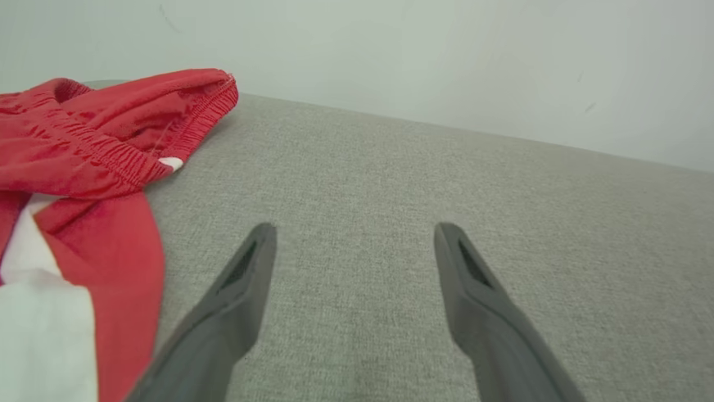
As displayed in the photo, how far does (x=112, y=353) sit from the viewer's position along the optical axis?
123 millimetres

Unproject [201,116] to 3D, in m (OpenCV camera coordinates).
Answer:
(-0.101, -0.055, 0.256)

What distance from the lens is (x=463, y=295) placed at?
0.078 metres

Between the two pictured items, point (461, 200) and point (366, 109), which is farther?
point (366, 109)

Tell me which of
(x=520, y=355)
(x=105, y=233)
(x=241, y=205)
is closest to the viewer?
(x=520, y=355)

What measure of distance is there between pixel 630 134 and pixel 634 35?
0.135 m

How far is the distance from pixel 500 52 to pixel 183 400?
20.56 inches

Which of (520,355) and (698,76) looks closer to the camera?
(520,355)

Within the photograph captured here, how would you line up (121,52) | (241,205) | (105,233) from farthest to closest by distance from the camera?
(121,52), (241,205), (105,233)

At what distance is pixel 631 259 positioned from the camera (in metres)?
0.221

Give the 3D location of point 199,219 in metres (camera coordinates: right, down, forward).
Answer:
(-0.078, 0.009, 0.195)

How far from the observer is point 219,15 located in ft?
1.534

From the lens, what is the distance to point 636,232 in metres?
0.246

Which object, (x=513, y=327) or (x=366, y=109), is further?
(x=366, y=109)

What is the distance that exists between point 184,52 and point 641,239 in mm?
506

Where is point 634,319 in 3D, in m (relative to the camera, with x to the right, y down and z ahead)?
(0.128, 0.055, 0.183)

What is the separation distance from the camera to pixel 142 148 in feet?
0.746

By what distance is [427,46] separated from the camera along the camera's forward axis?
486 mm

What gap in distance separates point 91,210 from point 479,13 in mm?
451

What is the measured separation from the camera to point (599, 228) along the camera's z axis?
0.797 ft

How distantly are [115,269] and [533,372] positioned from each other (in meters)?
0.154

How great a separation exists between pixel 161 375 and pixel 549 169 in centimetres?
31.0

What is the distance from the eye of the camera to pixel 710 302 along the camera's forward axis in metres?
0.201
